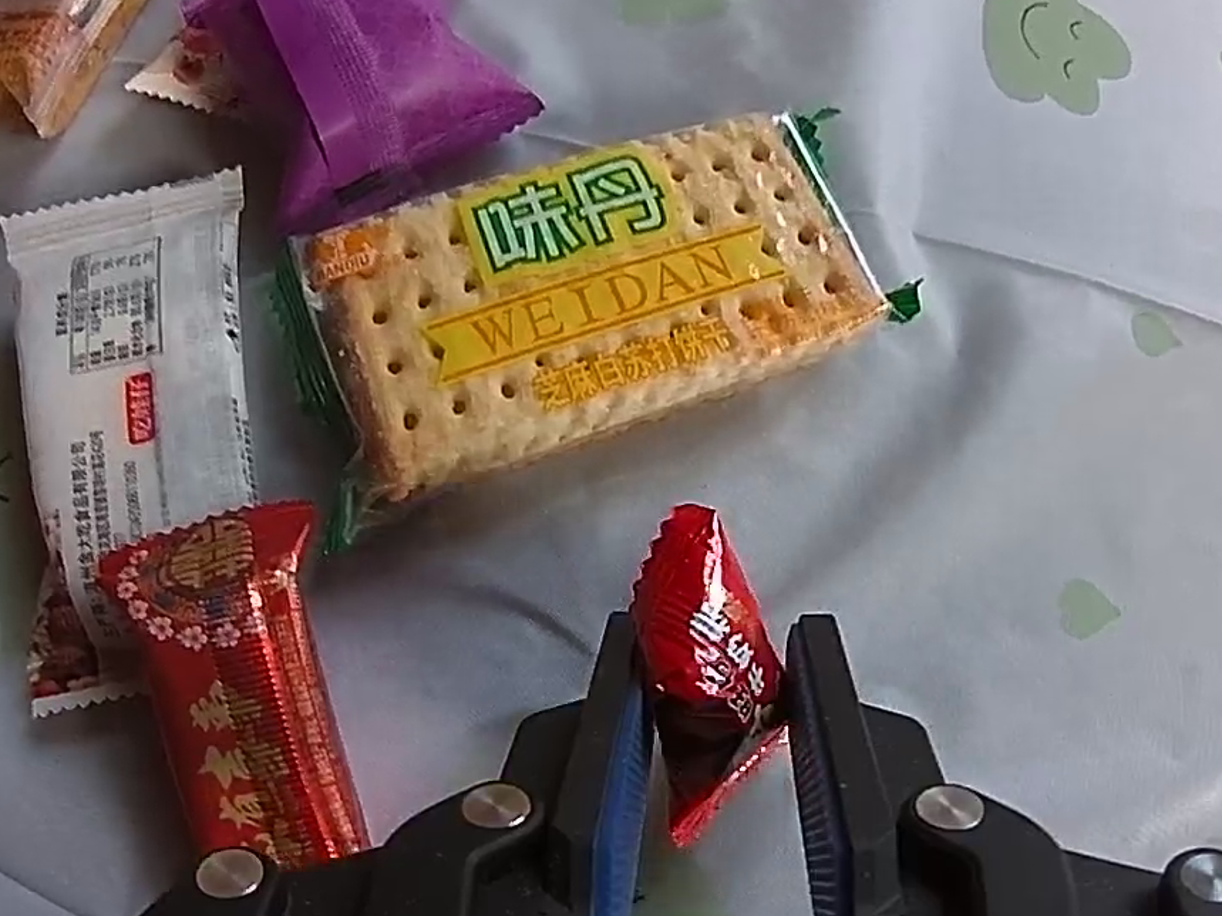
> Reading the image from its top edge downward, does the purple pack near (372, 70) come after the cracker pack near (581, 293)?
no
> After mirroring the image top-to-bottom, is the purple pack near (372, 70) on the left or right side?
left
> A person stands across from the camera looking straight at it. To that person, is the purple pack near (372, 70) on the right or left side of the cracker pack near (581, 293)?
right
